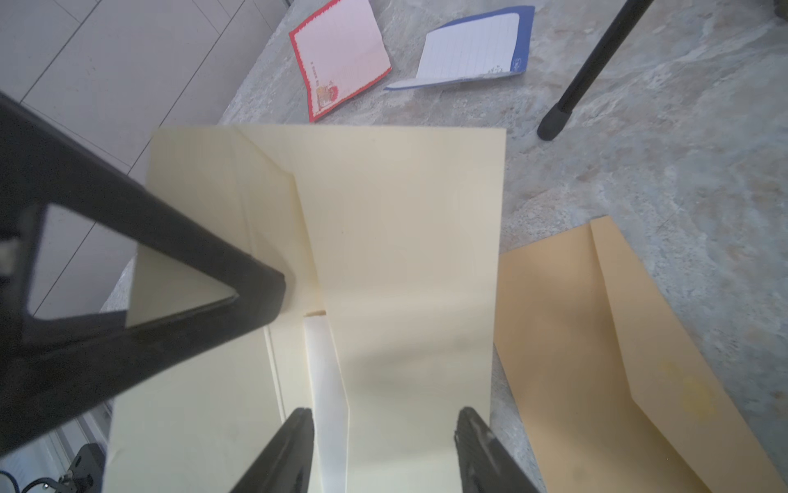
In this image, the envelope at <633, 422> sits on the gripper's right.
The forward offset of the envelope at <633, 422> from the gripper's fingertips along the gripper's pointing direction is 1.9 inches.
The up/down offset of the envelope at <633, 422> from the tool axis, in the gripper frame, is 2.8 inches down.
